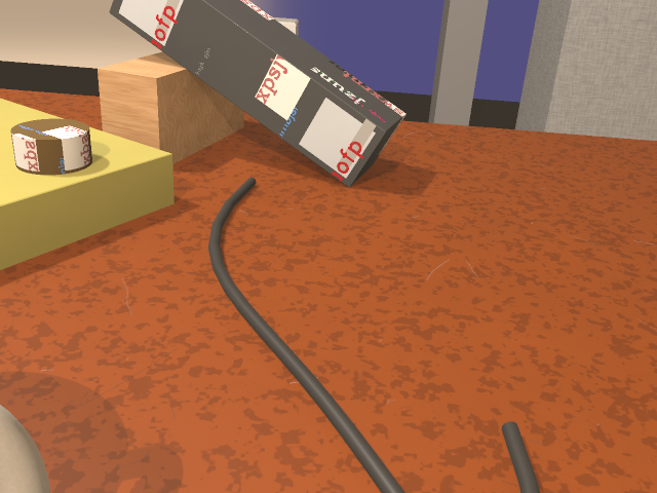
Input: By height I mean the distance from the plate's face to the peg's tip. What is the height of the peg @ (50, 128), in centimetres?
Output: 2 centimeters
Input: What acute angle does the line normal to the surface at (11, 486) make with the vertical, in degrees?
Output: 88°
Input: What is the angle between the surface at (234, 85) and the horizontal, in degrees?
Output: 90°
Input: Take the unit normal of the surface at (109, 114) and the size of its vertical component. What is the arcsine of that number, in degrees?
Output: 0°
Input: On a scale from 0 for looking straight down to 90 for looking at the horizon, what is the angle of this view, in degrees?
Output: 64°
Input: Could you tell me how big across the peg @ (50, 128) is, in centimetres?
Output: 4 centimeters
